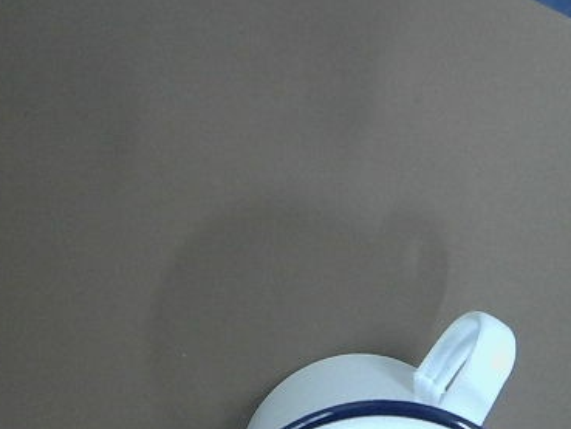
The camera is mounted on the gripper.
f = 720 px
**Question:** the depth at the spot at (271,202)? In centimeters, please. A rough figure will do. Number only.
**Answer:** 30

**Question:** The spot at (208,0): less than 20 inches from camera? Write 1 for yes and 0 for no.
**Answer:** 1

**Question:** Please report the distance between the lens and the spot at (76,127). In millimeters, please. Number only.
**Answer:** 306

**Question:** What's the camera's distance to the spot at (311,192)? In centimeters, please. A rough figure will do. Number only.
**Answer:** 30

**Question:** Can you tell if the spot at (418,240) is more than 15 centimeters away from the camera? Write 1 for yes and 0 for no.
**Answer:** 1

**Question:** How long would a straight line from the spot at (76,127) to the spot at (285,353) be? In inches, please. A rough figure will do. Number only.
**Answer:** 5

